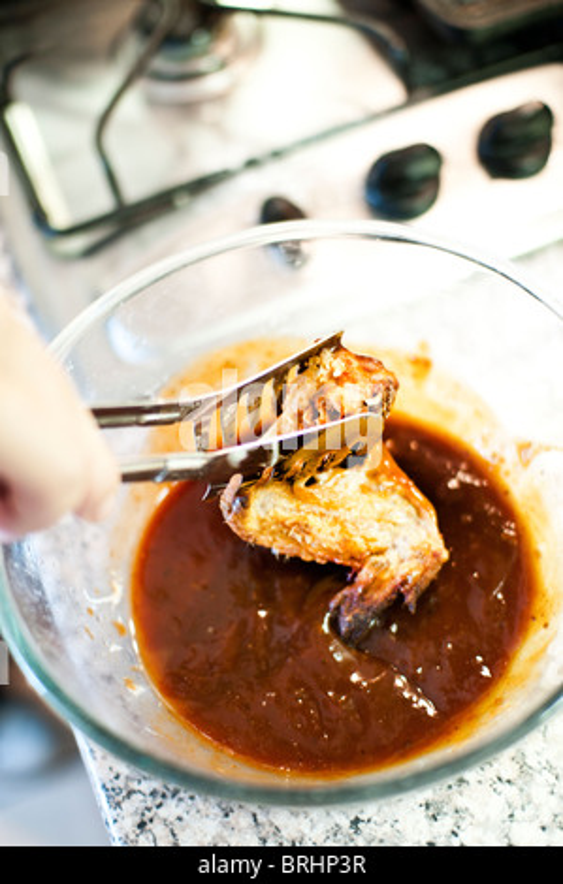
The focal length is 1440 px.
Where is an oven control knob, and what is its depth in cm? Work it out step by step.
Position in the image: (516, 142)
Edges: (488, 172), (548, 108)
Size in the image = sqrt((548 - 488)**2 + (172 - 108)**2) = 88 px
Physical size ~ 4.1 cm
Depth = focal length * physical size / size in the image = 1440 * 4.1 / 88 = 67.1 cm
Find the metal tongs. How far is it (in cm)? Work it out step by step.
Position in the image: (228, 422)
Edges: (100, 426), (379, 410)
Size in the image = sqrt((379 - 100)**2 + (426 - 410)**2) = 279 px
Physical size ~ 10.5 cm
Depth = focal length * physical size / size in the image = 1440 * 10.5 / 279 = 54.2 cm
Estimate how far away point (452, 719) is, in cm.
54.0
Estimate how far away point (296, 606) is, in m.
0.57
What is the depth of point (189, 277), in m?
0.63
